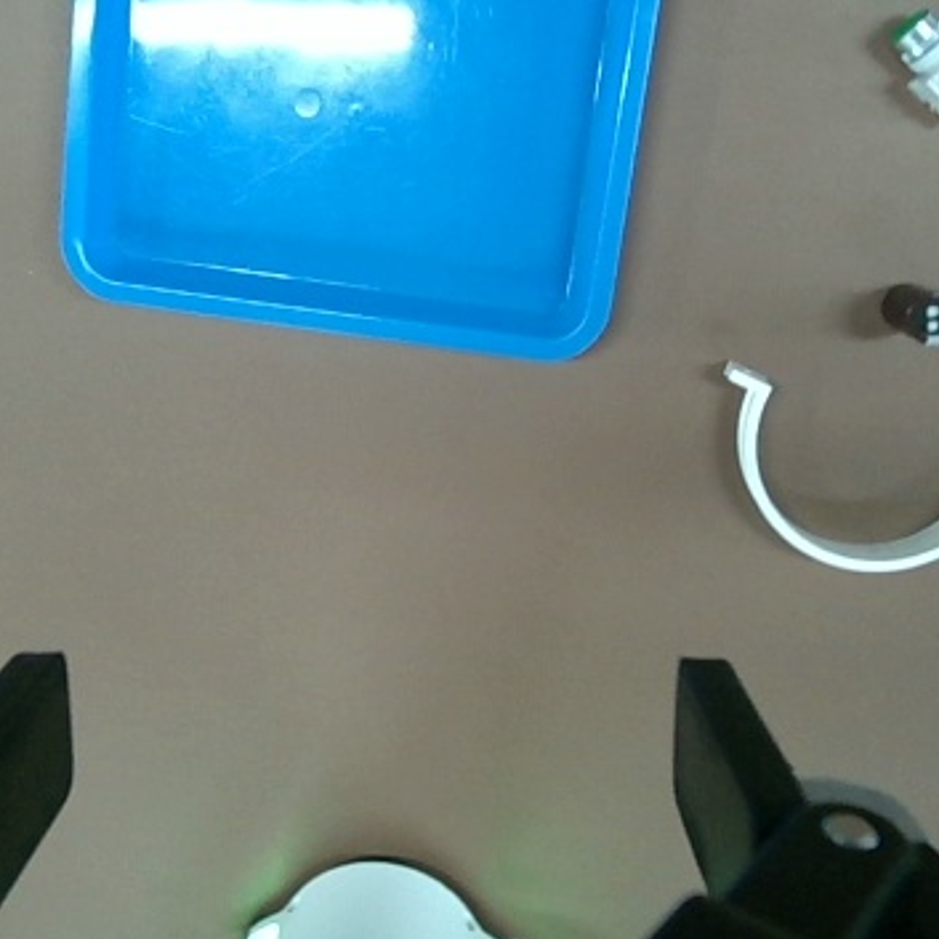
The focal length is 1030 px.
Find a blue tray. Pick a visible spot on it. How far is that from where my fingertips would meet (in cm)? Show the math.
Where the fingertips would meet: at (371, 717), depth ≈ 16.4 cm
Blue tray: at (360, 83), depth ≈ 61.7 cm
Forward = object depth - fingertip depth = 61.7 - 16.4 = 45.3 cm
Right of the fingertips ≈ -3.5 cm
Down from the fingertips ≈ -20.8 cm
Distance = √(forward² + right² + down²) = √(45.3² + (-3.5)² + (-20.8)²) = 50.0 cm
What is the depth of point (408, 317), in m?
0.621
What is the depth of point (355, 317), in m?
0.618
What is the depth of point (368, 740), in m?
0.694
